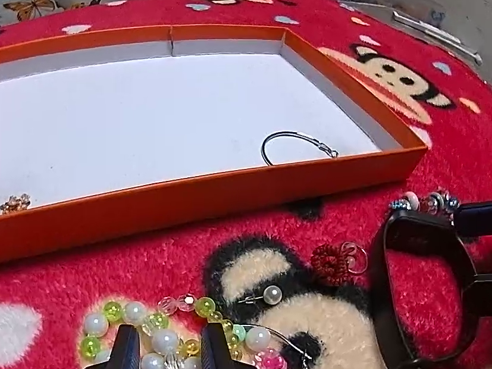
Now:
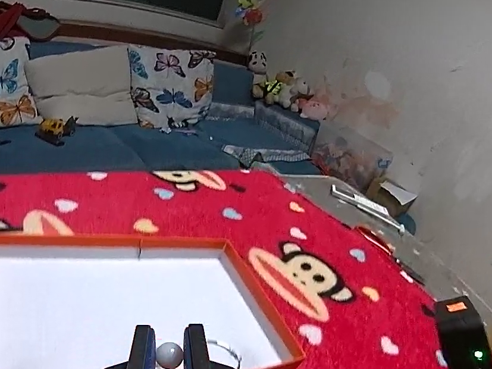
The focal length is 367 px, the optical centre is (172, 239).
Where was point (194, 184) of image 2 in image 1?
[234, 0]
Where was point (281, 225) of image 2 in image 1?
[347, 33]
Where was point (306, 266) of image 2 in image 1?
[388, 68]
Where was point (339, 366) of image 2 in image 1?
[461, 177]
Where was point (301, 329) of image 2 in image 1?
[404, 129]
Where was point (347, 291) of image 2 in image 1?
[444, 98]
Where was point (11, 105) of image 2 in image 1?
[26, 3]
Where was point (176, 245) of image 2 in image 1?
[220, 35]
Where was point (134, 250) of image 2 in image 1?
[163, 45]
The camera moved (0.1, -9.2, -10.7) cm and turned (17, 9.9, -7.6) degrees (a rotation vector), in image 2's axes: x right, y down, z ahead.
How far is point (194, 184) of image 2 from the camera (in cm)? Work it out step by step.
Match in image 1: (234, 0)
Lens distortion: too large to triangulate
Depth by eye ≈ 63.1 cm
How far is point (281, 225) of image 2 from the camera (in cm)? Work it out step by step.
Match in image 1: (347, 33)
Lens distortion: too large to triangulate
Depth by eye ≈ 58.7 cm
